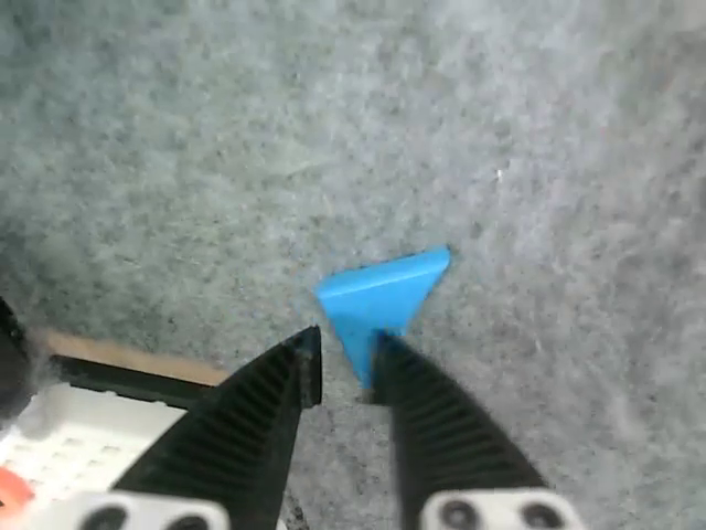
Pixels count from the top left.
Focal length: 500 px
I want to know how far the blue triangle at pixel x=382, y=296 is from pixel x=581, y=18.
7.4 centimetres or so.

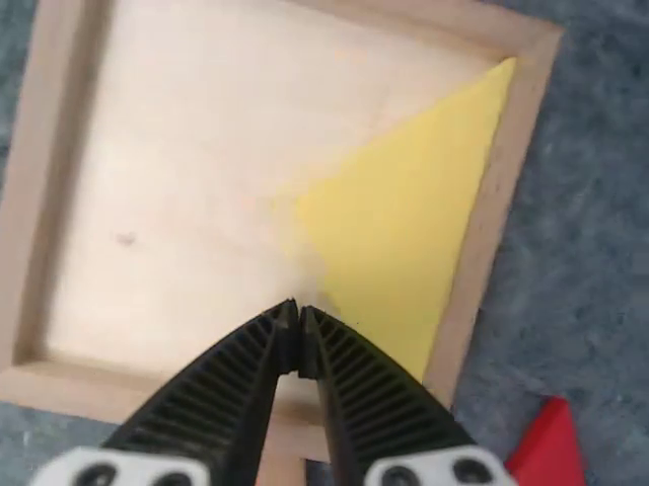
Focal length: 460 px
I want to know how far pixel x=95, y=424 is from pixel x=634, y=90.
17.6 centimetres or so.

